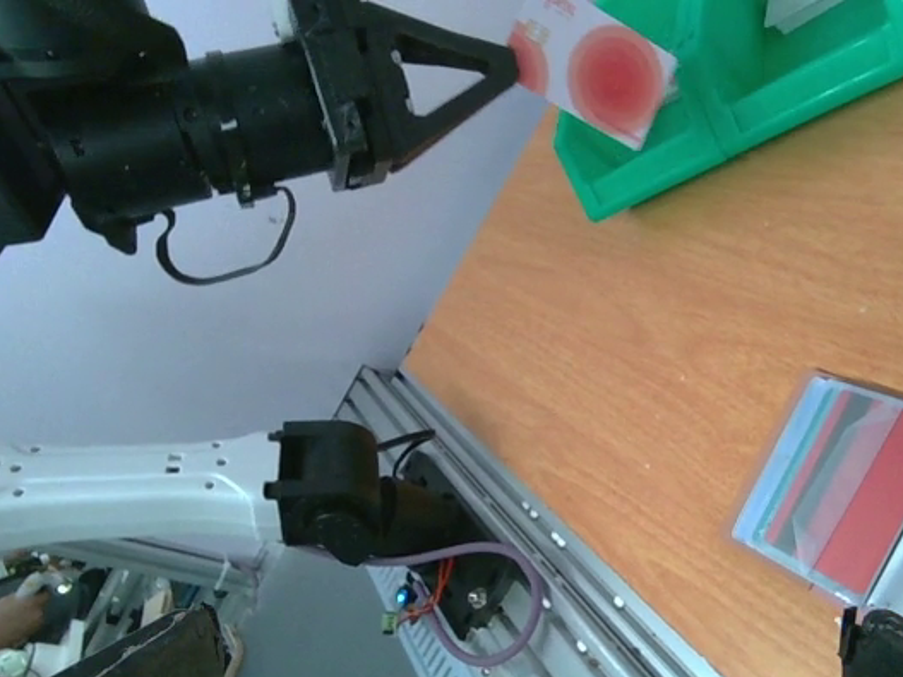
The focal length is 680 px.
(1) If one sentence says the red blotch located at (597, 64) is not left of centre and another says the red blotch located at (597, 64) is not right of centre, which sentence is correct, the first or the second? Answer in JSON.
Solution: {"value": "the first"}
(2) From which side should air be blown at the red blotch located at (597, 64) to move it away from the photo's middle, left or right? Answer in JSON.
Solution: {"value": "left"}
